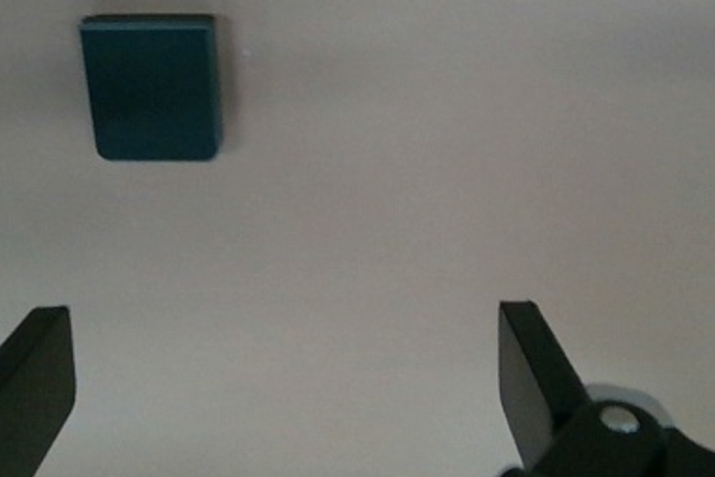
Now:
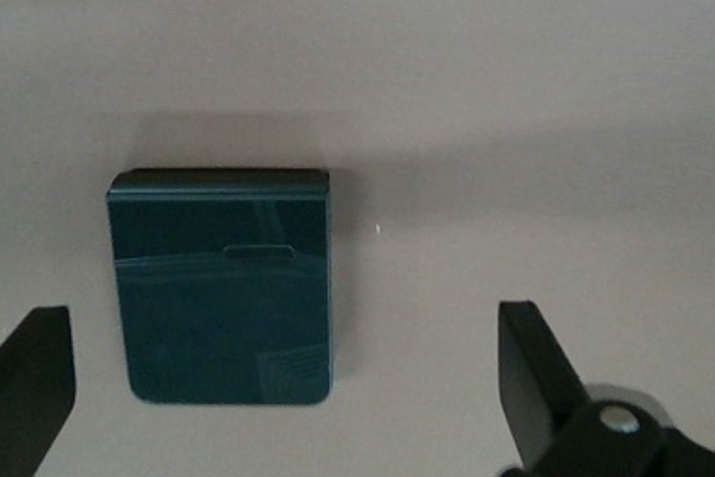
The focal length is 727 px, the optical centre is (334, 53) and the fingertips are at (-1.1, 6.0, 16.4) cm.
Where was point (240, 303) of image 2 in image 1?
[162, 96]
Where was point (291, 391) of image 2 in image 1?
[192, 153]
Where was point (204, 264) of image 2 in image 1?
[141, 71]
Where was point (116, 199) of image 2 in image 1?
[87, 28]
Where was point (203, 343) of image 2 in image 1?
[140, 120]
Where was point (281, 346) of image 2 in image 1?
[186, 123]
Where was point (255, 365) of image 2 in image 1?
[172, 135]
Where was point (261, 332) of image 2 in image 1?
[174, 114]
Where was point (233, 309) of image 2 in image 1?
[158, 99]
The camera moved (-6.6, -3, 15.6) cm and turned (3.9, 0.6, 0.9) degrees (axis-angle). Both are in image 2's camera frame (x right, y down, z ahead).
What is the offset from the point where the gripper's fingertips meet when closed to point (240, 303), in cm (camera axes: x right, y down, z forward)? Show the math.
Match in image 1: (162, 96)
Lens distortion: small
With the camera's turn undone = (162, 96) rotated by (-3.9, -0.6, -0.9) degrees = (154, 149)
Parallax in y = 149 - 303 = -154 px
Pixels from centre = 149 - 53 = 96 px
Depth = (focal length · move down - pixels from centre · move ahead) / parallax = (727 · (-3) - 96 · 15.6) / (-154) = (-2181 - 1497.6) / (-154) = -3678.6 / (-154) = 23.9 cm
Right of the camera = (x - centre x) · depth / focal length = (240 - 334) · 23.9 / 727 = -3.1 cm
Down from the camera = (y - centre y) · depth / focal length = (303 - 53) · 23.9 / 727 = 8.2 cm
From the fingertips = (right, down, depth) - fingertips = (-3.1, 8.2, 23.9) - (-1.1, 6.0, 16.4) = (-2.0, 2.2, 7.5) cm
Between the fingers? no
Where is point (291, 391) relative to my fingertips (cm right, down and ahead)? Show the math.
Match in image 1: (192, 153)
Lens distortion: small
With the camera's turn undone = (192, 153) rotated by (-3.9, -0.6, -0.9) degrees = (184, 207)
Parallax in y = 207 - 391 = -184 px
Pixels from centre = 207 - 53 = 154 px
Depth = (focal length · move down - pixels from centre · move ahead) / parallax = (727 · (-3) - 154 · 15.6) / (-184) = (-2181 - 2402.4) / (-184) = -4583.4 / (-184) = 24.9 cm
Right of the camera = (x - centre x) · depth / focal length = (291 - 334) · 24.9 / 727 = -1.5 cm
Down from the camera = (y - centre y) · depth / focal length = (391 - 53) · 24.9 / 727 = 11.6 cm
From the fingertips = (right, down, depth) - fingertips = (-1.5, 11.6, 24.9) - (-1.1, 6.0, 16.4) = (-0.4, 5.6, 8.5) cm
Between the fingers? no
